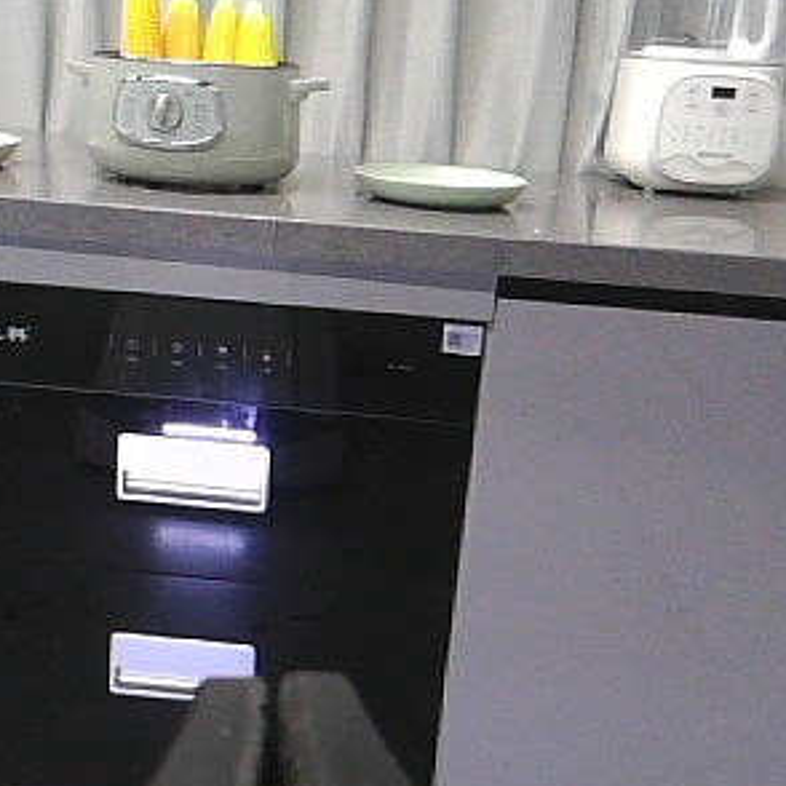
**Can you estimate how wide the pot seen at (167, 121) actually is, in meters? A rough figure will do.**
0.13

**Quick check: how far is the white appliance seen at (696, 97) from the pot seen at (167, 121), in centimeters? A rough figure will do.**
70

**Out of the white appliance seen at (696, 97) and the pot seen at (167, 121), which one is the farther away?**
white appliance

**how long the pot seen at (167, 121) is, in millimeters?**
238

